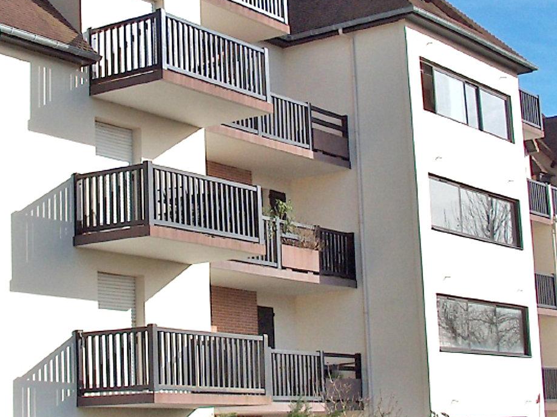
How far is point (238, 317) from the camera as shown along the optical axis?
26.5 m

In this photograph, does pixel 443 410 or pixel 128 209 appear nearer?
pixel 128 209

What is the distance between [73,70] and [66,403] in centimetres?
558

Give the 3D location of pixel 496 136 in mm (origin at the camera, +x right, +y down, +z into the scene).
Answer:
(5596, -1876, 31737)

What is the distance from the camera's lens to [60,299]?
19.6 metres

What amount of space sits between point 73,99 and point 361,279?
9674mm

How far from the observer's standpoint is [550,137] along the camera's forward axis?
152ft

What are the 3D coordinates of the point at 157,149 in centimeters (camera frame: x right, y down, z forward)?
(-222, -109, 2226)

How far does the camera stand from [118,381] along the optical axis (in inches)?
770

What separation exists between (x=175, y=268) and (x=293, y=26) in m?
9.48

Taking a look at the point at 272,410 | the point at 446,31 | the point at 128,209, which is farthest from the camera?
the point at 446,31

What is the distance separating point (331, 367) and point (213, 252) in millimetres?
6195

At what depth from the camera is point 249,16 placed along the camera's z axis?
26.4 m

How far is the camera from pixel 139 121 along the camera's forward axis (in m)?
21.9

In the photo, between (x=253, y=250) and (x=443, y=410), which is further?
(x=443, y=410)

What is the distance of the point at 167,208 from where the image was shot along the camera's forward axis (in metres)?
20.2

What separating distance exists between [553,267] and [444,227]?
1217 centimetres

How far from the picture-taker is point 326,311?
1104 inches

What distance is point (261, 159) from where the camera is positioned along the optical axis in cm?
2697

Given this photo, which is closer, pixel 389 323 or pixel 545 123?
pixel 389 323

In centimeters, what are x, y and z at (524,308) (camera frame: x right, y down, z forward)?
(625, 253, 3152)

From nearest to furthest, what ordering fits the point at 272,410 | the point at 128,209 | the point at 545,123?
the point at 128,209 → the point at 272,410 → the point at 545,123

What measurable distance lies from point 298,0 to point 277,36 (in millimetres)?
2328
